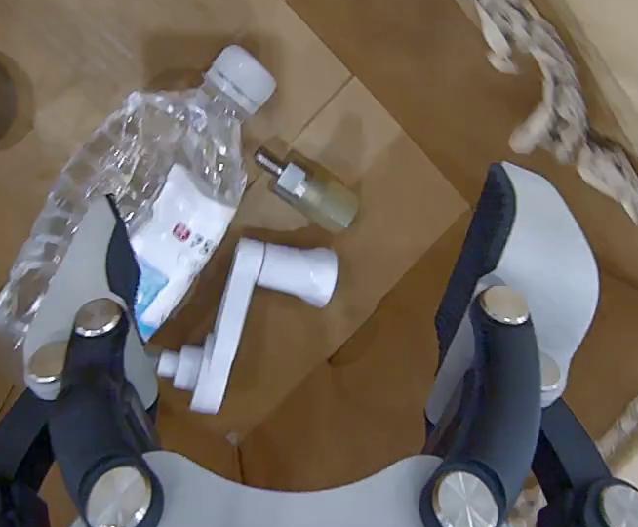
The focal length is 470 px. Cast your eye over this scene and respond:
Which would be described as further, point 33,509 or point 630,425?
point 630,425

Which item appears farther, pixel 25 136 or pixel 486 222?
pixel 25 136

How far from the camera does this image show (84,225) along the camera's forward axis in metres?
0.11

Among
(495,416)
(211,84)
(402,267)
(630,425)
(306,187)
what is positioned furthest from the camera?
(402,267)

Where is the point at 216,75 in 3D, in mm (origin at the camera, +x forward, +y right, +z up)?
(202, -49, 84)

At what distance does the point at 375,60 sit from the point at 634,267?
13.5 cm

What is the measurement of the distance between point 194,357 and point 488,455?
225 millimetres

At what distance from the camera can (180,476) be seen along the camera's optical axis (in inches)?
2.68

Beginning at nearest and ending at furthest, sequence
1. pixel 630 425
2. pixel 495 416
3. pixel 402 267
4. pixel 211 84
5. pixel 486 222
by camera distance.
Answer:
pixel 495 416 < pixel 486 222 < pixel 630 425 < pixel 211 84 < pixel 402 267

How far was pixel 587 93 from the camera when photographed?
0.11 m

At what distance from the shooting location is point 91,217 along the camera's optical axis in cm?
11.1

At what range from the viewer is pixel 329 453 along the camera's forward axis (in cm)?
26.3

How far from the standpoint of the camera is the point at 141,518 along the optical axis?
0.199 ft

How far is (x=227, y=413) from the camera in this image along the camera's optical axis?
306 mm

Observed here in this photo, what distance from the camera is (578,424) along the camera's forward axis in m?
0.09

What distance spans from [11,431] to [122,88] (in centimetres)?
18.3

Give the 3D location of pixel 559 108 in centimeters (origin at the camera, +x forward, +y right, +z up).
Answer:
(11.2, 6.0, 3.8)

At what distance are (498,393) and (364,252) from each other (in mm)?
214

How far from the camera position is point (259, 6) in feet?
0.72

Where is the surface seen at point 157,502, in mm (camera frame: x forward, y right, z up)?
(63, -21, -30)

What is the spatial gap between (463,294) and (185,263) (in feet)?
0.52
